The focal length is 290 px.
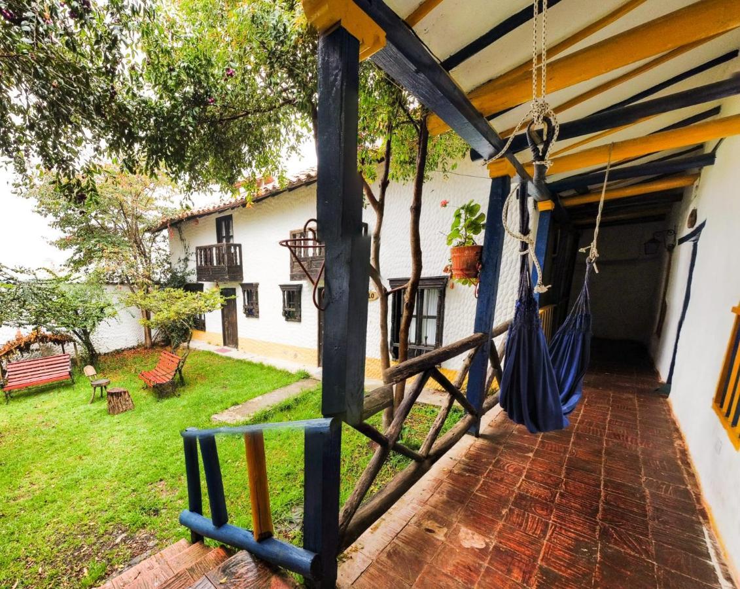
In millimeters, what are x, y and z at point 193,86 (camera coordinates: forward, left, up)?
(2465, 1510, 1783)

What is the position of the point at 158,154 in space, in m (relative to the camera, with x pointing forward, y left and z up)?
(2.51, 1.84, 1.22)

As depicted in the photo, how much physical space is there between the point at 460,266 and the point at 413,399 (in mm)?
1512

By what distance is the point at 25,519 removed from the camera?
262 centimetres

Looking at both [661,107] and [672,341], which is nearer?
[661,107]

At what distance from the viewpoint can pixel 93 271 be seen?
7680 millimetres

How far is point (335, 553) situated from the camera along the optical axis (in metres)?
1.16

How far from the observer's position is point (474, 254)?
2609 mm

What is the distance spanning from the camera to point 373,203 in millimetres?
2805

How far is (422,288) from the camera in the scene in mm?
5246

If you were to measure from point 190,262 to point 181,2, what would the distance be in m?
8.85

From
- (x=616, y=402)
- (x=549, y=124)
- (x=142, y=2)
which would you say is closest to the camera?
(x=549, y=124)

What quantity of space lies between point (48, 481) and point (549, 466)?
501cm

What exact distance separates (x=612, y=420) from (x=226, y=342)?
9356mm

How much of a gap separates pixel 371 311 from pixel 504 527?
4.46 m

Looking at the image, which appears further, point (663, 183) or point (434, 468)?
point (663, 183)

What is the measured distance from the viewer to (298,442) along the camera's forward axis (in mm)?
3559

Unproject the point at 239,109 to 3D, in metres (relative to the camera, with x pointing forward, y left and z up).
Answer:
(2.72, 1.24, 1.75)

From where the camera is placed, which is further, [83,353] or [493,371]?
[83,353]

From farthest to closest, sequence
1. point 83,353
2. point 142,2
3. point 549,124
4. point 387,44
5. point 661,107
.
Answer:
point 83,353 > point 142,2 > point 661,107 > point 549,124 > point 387,44

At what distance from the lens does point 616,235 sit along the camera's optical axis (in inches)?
258

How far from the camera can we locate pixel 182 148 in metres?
2.57

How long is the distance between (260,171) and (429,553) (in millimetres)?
3526
